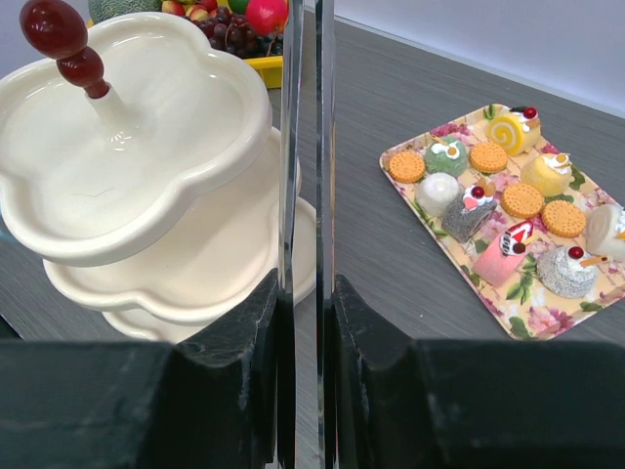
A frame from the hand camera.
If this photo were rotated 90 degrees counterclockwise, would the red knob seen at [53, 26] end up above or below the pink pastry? Below
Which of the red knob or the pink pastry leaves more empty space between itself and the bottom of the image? The red knob
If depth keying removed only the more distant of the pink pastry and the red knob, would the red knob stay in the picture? Yes
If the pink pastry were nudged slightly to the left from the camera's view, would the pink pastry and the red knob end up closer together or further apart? Closer together
